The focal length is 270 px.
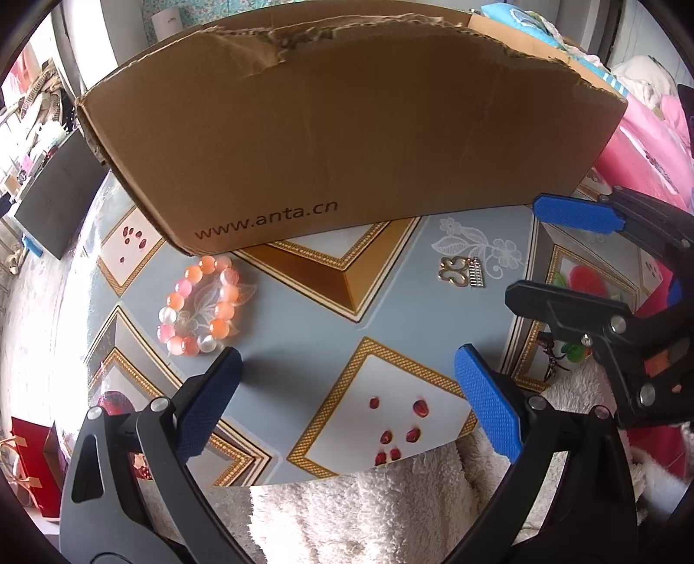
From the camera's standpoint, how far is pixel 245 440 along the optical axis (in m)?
0.096

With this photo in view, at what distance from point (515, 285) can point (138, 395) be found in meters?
0.190

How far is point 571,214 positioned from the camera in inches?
4.24

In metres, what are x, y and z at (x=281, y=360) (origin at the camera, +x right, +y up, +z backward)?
(-0.031, -0.038, -0.114)

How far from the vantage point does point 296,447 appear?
95 millimetres

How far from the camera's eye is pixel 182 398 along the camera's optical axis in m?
0.067

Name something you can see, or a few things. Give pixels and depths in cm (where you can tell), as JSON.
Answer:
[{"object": "patterned tablecloth", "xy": [304, 347], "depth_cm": 11.7}, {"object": "bead bracelet", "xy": [202, 306]}, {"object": "hair comb", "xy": [462, 272], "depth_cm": 13.5}, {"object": "blanket", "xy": [642, 143]}, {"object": "plain brown cardboard box", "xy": [347, 143], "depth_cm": 9.7}]

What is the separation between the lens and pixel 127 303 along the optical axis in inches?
4.89

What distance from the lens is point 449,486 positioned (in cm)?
11.2

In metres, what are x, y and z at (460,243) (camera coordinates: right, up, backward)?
(0.065, 0.019, -0.145)

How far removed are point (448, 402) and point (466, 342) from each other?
0.031 metres

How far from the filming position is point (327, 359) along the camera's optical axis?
114 mm

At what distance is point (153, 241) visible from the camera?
5.76 inches

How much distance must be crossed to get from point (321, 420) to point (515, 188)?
6.84 inches

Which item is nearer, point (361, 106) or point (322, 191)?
point (361, 106)

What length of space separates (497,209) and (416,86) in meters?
0.115

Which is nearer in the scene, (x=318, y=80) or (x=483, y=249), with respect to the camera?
(x=318, y=80)
